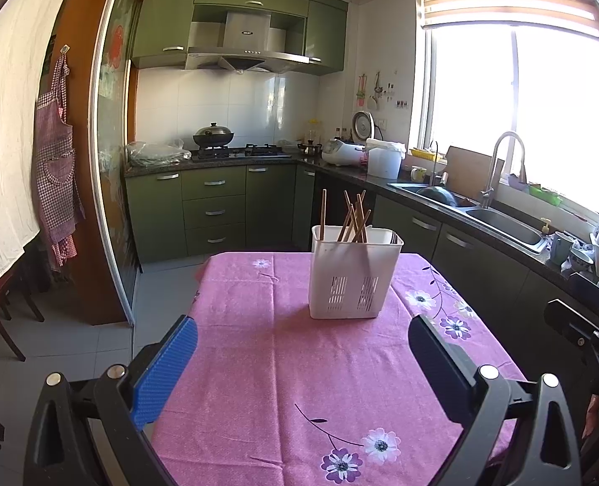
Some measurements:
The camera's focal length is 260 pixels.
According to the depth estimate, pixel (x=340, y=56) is 6 feet from the camera.
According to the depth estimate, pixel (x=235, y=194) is 6 feet from the camera.
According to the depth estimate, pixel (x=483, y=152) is 4 feet from the camera.
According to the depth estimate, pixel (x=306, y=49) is 5 feet from the camera.
